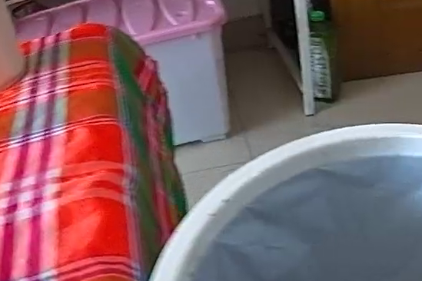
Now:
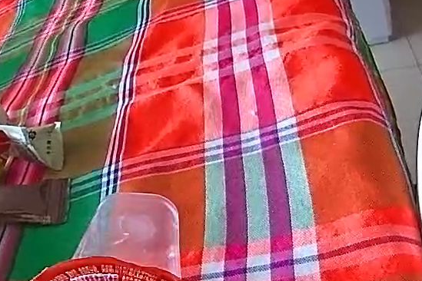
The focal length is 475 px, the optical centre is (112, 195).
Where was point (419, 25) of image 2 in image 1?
[257, 120]
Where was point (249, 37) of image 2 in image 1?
[36, 184]
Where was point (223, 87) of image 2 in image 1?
[4, 234]
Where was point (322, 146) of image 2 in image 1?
out of view
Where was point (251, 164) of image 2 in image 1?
out of view
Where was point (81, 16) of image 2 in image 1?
out of view
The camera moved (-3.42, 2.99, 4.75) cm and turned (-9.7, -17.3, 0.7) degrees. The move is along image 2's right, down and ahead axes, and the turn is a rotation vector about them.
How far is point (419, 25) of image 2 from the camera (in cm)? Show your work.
In image 1: (257, 120)
Lens distortion: too large to triangulate
Depth ~ 87.1 cm
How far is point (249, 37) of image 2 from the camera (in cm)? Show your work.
In image 1: (36, 184)
Lens distortion: too large to triangulate
Depth ~ 24.2 cm
